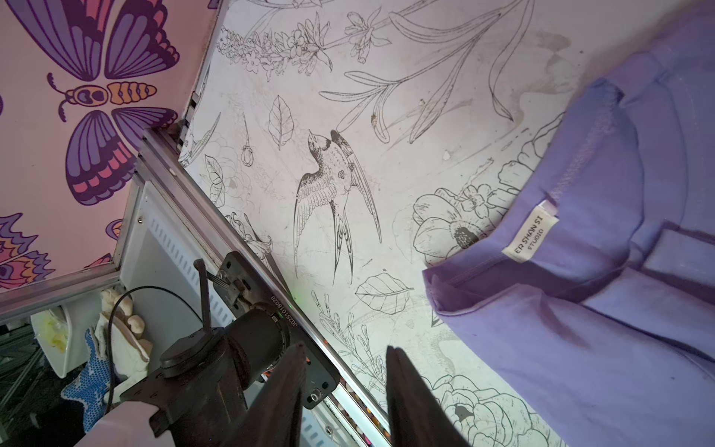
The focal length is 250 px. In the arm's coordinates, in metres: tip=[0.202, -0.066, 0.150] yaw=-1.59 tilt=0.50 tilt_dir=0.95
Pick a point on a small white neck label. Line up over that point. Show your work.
Small white neck label: at (542, 219)
Spot straight below the gripper: (412, 248)
Error right in the picture ≈ 0.090 m
Error up in the picture ≈ 0.032 m
Picture right, in the arm's axes = (cos(yaw), sin(yaw)) = (cos(-1.59), sin(-1.59)) = (-0.019, -1.000)
Picture up, in the arm's axes = (-sin(yaw), cos(yaw)) = (1.000, -0.019)
Move = error right × picture right + error up × picture up = 0.090 × (-0.019, -1.000) + 0.032 × (1.000, -0.019) = (0.030, -0.091) m
New position = tip + move = (0.202, -0.066) + (0.030, -0.091) = (0.232, -0.157) m
Length of the move = √(0.030² + (-0.091)²) = 0.096 m
Lined up to begin with (within 0.02 m)? 0.096 ≥ 0.02, so no
